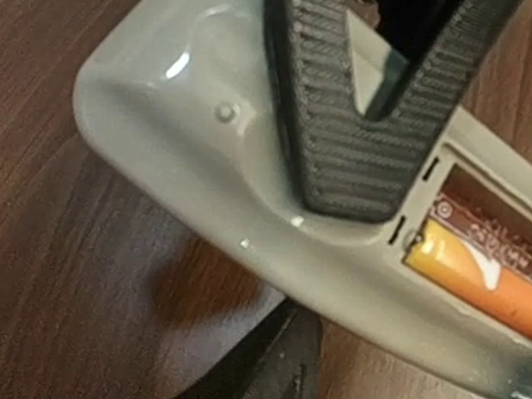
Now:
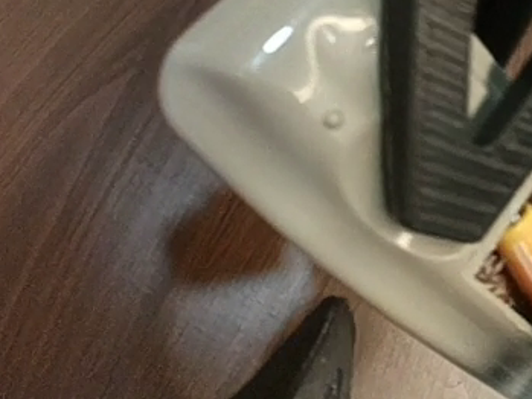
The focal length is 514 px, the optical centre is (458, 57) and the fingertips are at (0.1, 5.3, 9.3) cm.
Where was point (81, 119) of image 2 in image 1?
[62, 161]
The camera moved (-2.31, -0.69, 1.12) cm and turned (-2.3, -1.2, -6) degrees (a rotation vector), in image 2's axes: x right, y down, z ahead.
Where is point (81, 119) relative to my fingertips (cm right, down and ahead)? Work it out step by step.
Same point in image 1: (62, 161)
Lens distortion: too large to triangulate
Depth by eye ≈ 22.4 cm
Right of the camera ≈ -20.2 cm
Down from the camera ≈ 3.3 cm
From the fingertips = (right, down, depth) - fingertips = (-20.2, 3.3, 22.4) - (0.1, 5.3, 9.3) = (-20.3, -2.0, 13.1) cm
Would closing now pinch that exact spot? no
